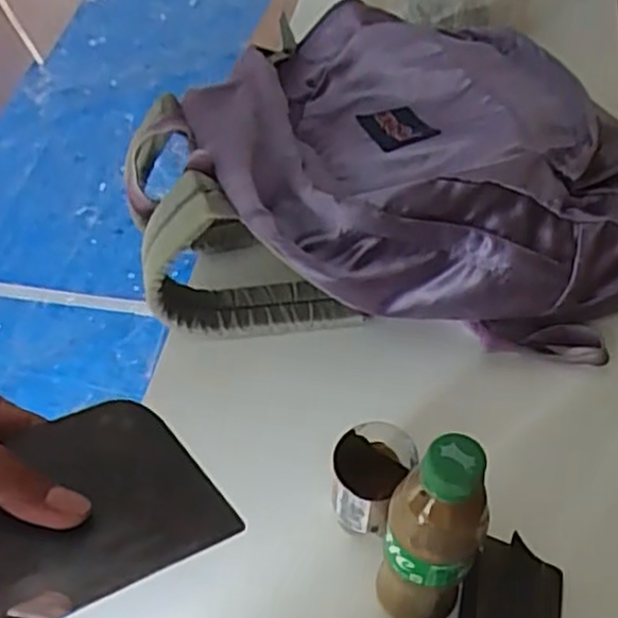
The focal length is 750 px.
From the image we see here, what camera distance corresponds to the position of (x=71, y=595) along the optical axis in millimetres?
330

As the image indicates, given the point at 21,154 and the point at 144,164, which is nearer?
the point at 144,164

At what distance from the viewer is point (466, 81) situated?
677 millimetres

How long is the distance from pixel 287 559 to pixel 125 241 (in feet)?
4.507

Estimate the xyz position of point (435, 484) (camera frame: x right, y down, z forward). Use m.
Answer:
(0.062, 0.086, 0.352)

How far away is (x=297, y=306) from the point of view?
651mm

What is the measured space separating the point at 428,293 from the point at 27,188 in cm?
163.4

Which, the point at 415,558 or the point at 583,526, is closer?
the point at 415,558

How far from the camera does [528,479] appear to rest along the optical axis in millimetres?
549

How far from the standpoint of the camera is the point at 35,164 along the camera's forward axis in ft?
6.633

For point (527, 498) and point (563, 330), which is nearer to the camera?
point (527, 498)

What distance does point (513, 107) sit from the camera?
612 mm

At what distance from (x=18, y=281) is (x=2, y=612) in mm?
1509

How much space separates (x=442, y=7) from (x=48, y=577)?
2.432ft

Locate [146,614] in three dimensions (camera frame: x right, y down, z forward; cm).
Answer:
(-11.8, 22.6, 54.5)

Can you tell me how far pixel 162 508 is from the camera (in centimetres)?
36.9

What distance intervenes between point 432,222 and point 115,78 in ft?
6.186

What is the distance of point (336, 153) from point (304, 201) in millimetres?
89

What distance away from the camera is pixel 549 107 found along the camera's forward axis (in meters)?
0.622

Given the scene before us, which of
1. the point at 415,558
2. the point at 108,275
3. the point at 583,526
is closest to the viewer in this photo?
the point at 415,558

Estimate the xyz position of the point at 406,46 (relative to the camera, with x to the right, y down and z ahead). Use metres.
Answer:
(0.094, -0.239, 0.720)

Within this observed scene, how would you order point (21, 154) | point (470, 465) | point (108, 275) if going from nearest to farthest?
point (470, 465) → point (108, 275) → point (21, 154)

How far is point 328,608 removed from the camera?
0.516 metres
